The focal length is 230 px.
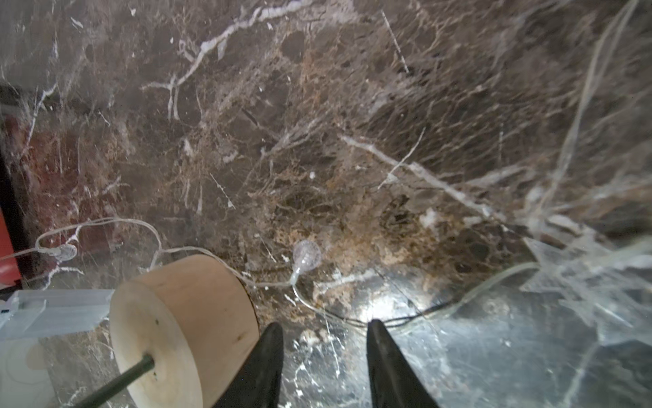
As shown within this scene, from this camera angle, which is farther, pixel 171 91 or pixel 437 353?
pixel 171 91

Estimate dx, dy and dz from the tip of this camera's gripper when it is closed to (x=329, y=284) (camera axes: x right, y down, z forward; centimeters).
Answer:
(0.3, -0.3, 4.7)

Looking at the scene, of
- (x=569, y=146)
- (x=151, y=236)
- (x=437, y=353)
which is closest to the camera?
(x=569, y=146)

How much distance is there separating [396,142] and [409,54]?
3.8 centimetres

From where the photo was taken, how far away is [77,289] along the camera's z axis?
0.988ft

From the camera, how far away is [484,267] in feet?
0.348

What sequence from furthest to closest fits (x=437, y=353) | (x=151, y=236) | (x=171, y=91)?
(x=151, y=236) > (x=171, y=91) > (x=437, y=353)

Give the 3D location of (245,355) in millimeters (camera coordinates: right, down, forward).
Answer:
(-57, 102, 163)

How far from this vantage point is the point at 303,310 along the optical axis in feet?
0.506

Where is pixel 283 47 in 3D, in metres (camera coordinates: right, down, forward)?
(-0.024, -0.086, 0.136)

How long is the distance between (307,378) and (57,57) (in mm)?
411

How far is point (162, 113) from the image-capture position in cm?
19.2

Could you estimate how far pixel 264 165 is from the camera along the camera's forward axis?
15.3 centimetres

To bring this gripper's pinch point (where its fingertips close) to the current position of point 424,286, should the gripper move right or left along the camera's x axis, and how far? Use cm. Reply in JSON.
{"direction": "right", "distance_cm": 5.1}

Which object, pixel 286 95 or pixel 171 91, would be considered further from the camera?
pixel 171 91

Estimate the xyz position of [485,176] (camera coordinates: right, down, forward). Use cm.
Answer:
(7.1, -1.1, 10.1)

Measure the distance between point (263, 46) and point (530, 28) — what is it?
0.133 m

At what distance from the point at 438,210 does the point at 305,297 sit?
9.7 centimetres

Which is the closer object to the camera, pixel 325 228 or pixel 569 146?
pixel 569 146

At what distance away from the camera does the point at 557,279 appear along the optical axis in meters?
0.095

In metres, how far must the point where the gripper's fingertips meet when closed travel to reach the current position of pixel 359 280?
0.044

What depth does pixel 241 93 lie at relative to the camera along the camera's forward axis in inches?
6.06

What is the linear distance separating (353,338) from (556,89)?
0.148 metres

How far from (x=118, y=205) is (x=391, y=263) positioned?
0.285m

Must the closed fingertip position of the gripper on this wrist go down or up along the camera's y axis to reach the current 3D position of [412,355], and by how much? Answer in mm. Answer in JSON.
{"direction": "down", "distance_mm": 28}

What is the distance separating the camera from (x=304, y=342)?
0.516 feet

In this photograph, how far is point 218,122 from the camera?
16.6 centimetres
